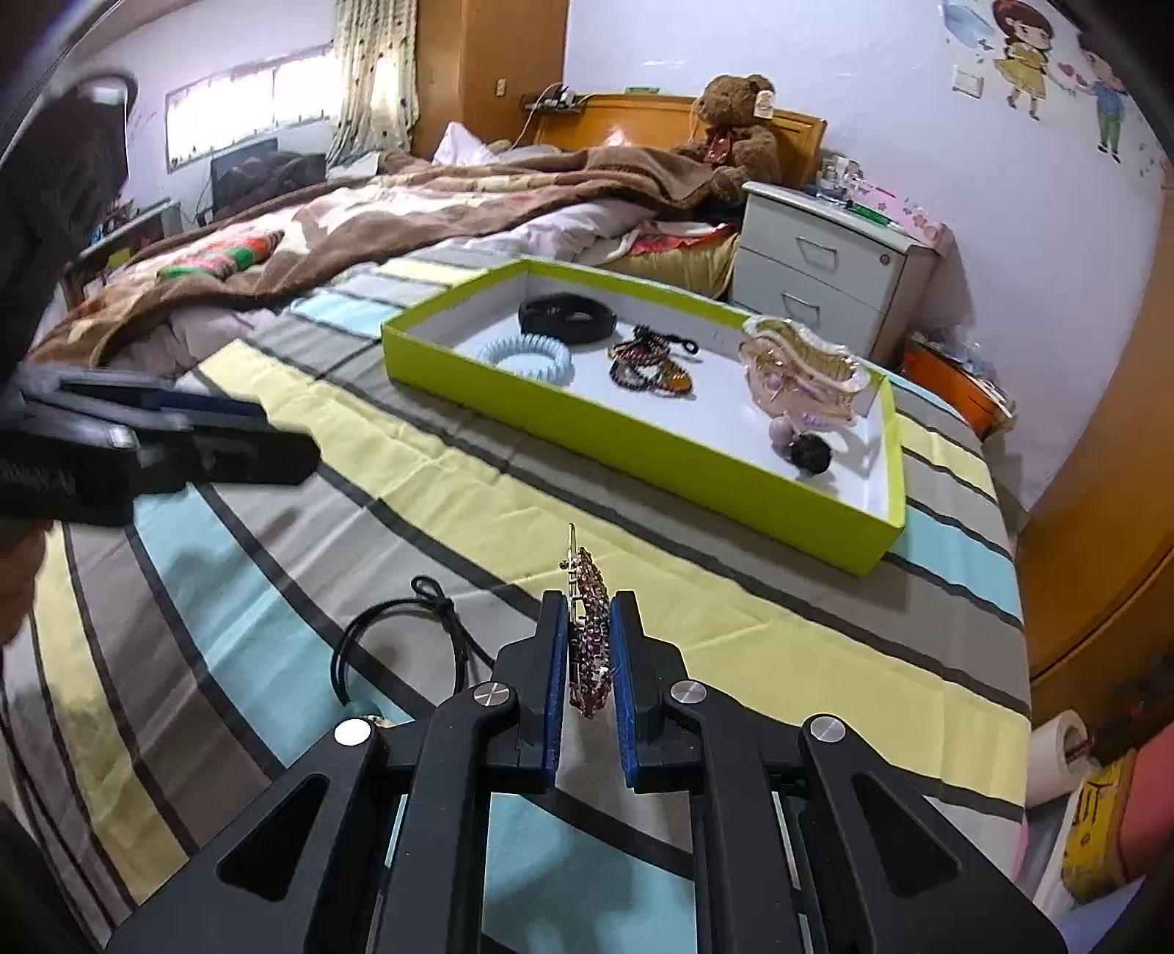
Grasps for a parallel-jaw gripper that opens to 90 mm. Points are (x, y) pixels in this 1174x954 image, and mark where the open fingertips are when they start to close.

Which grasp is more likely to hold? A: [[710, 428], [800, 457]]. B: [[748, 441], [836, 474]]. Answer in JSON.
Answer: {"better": "B", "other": "finger_hits_object"}

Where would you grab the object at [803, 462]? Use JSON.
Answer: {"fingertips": [[754, 443], [831, 471]]}

